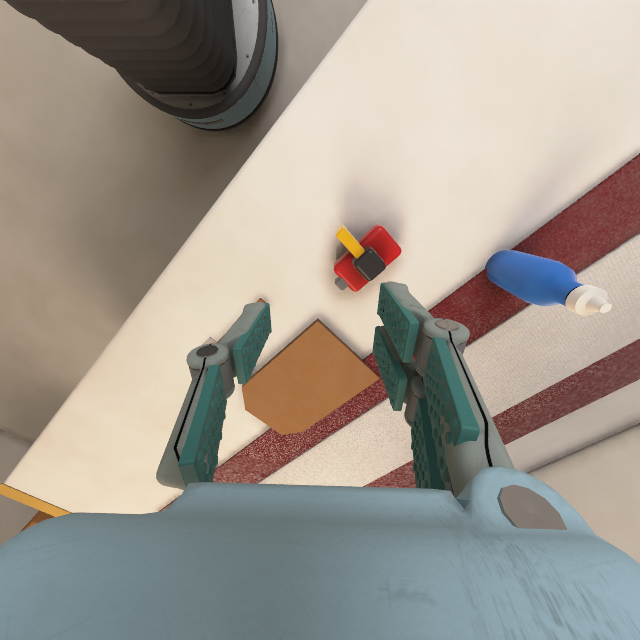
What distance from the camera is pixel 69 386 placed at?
161.0 cm

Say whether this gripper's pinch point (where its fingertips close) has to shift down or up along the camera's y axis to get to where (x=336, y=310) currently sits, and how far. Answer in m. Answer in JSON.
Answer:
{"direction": "up", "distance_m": 0.026}

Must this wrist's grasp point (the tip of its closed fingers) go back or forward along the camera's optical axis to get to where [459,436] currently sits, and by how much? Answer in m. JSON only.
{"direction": "back", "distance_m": 0.079}

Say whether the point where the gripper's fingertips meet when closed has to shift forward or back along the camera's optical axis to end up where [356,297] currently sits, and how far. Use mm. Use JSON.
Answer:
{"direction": "forward", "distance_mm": 374}

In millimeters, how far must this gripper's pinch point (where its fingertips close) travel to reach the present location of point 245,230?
388

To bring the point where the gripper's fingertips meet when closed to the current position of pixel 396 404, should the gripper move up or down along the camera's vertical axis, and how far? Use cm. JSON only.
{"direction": "down", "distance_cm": 3.0}

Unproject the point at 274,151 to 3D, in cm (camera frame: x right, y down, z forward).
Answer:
(-7.2, -26.5, 40.1)

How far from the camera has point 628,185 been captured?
0.402 metres

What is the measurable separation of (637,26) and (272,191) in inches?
20.82

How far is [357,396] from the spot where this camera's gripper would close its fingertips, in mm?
514

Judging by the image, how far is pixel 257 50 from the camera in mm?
724

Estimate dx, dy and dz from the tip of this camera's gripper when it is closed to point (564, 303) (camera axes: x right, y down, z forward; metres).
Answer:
(0.318, -0.028, 0.202)

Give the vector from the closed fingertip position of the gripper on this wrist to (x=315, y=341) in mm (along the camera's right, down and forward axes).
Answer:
(-11, 39, 404)

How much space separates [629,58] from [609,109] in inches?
2.16

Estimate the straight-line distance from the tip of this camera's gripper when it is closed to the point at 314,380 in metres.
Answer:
0.468

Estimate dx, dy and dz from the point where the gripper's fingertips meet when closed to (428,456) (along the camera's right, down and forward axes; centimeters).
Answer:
(3.0, 3.3, -5.7)

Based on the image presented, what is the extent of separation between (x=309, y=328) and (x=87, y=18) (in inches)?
26.18

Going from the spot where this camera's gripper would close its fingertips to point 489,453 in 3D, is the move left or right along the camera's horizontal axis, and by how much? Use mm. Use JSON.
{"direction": "right", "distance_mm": 32}

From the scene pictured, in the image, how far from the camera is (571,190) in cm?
41.5

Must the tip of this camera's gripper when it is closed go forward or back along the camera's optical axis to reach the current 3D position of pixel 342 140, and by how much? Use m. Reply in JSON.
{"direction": "forward", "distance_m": 0.262}
